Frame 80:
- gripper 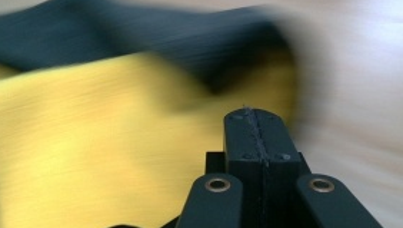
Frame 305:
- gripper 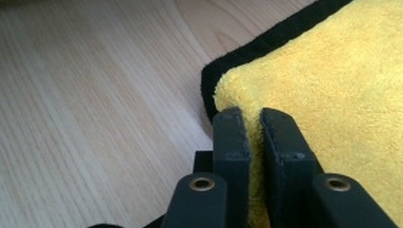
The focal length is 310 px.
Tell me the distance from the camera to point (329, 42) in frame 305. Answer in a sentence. The scene depth at point (329, 42) in frame 305 is 0.15m.
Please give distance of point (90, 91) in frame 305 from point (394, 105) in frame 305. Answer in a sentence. The distance of point (90, 91) in frame 305 from point (394, 105) in frame 305 is about 0.14m.
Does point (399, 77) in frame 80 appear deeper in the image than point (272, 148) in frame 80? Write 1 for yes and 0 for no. 1
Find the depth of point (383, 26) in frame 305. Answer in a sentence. The z-distance from the camera to point (383, 26) in frame 305 is 0.16m.
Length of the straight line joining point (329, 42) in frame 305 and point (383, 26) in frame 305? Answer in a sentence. Point (329, 42) in frame 305 and point (383, 26) in frame 305 sit about 0.04m from each other.
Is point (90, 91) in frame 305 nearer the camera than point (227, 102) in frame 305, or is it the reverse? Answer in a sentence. Comparing point (90, 91) in frame 305 and point (227, 102) in frame 305, the smaller distance from the camera belongs to point (227, 102) in frame 305.
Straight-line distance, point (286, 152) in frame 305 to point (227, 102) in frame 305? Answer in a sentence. Measured in 3D, the distance from point (286, 152) in frame 305 to point (227, 102) in frame 305 is 0.04m.
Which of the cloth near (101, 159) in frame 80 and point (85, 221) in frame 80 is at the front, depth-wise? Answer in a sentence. For the cloth near (101, 159) in frame 80 versus point (85, 221) in frame 80, closer to the camera is point (85, 221) in frame 80.
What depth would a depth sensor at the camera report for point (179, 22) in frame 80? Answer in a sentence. Point (179, 22) in frame 80 sits 0.23m from the camera.
